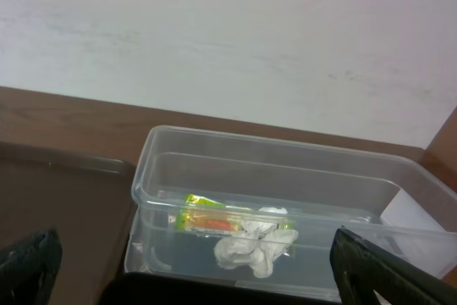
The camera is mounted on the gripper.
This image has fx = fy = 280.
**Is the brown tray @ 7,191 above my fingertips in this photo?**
yes

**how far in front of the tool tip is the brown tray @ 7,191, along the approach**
approximately 20.8 cm

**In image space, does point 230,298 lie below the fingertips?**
yes

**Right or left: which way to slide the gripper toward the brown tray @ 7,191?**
left

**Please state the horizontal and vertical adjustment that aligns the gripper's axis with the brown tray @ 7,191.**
22.6 cm to the left; 11.0 cm down

